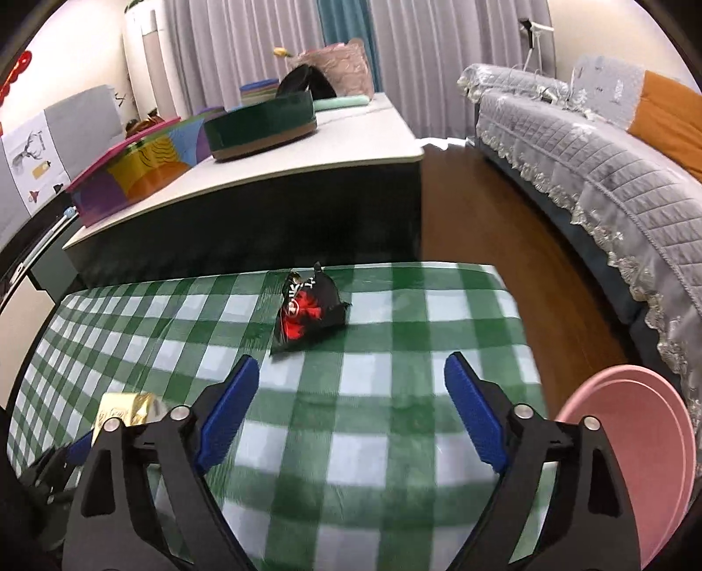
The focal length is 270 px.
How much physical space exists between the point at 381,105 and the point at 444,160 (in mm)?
1020

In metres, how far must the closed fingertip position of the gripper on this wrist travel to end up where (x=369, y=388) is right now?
0.043

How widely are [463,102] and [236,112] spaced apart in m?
1.840

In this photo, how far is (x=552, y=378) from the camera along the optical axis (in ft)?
1.343

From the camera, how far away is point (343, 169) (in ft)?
0.620

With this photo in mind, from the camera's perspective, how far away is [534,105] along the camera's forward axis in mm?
631

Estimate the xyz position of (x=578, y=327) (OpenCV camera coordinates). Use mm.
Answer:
(542, 93, 469)

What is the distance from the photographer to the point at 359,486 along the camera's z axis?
11.7 centimetres

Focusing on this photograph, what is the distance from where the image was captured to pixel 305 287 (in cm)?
19.8

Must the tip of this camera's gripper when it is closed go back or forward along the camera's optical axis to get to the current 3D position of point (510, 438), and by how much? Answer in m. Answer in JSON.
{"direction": "back", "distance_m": 0.069}

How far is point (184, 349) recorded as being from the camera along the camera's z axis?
202mm

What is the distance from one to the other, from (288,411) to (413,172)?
0.189 meters

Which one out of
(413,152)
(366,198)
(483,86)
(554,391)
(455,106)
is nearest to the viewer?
(413,152)

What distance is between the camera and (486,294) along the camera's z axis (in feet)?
0.657

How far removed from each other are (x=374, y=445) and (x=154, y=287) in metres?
0.311

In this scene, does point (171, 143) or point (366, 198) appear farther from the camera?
point (171, 143)

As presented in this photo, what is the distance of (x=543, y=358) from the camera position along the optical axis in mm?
446

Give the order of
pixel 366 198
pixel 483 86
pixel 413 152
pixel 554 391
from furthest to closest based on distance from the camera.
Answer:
1. pixel 483 86
2. pixel 554 391
3. pixel 366 198
4. pixel 413 152

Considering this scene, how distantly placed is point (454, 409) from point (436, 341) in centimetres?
5.1

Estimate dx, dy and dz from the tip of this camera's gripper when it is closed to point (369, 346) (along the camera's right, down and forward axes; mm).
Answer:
(12, 3, 55)

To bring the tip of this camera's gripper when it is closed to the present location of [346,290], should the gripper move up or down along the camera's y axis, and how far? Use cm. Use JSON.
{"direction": "up", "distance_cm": 3.5}

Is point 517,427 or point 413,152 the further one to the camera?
point 413,152

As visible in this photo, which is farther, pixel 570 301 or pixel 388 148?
pixel 570 301

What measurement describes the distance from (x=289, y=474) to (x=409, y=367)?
0.100m

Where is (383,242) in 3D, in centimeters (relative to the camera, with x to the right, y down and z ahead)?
(2.9, -4.0, 23.3)

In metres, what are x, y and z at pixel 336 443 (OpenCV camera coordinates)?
(-0.008, 0.089, 0.137)

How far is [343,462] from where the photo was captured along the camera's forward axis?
12.8 cm
